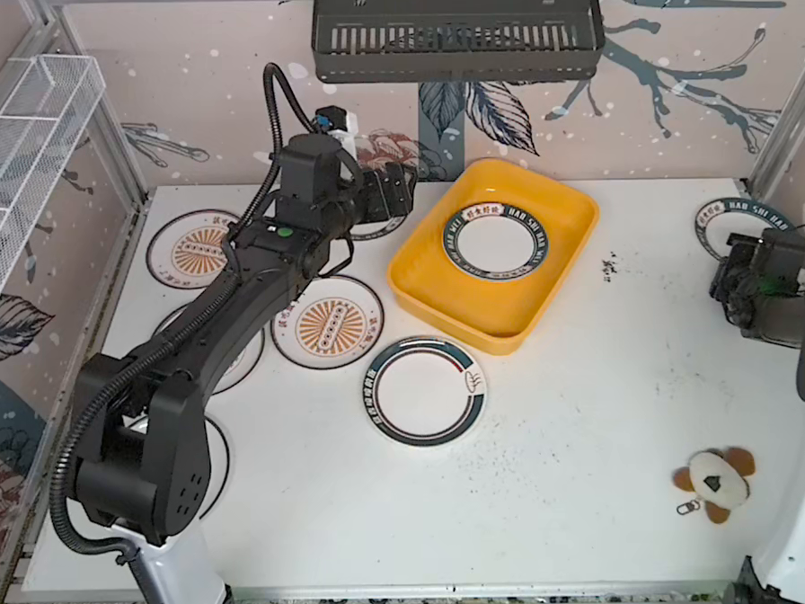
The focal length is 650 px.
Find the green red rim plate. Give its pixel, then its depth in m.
(419, 392), 0.952 m
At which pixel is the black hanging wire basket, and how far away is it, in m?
(363, 34), 0.952 m
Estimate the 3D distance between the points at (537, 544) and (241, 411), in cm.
44.5
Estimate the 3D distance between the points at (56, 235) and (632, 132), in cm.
99.3
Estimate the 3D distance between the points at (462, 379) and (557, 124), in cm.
49.9
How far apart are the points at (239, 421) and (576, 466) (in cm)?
47.9
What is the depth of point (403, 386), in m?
0.96
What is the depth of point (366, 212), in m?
0.79
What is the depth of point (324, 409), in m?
0.95
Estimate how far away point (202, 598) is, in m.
0.62
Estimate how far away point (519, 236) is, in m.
1.13
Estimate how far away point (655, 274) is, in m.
1.10
